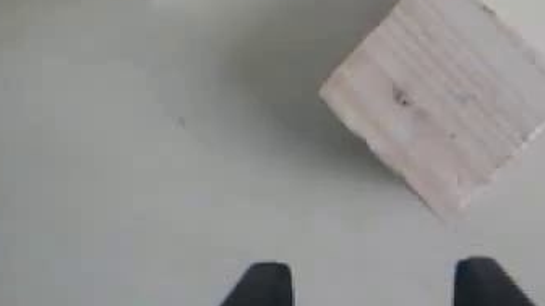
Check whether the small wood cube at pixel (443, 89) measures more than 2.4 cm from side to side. Yes.
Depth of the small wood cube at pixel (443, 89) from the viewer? 21.1 cm.
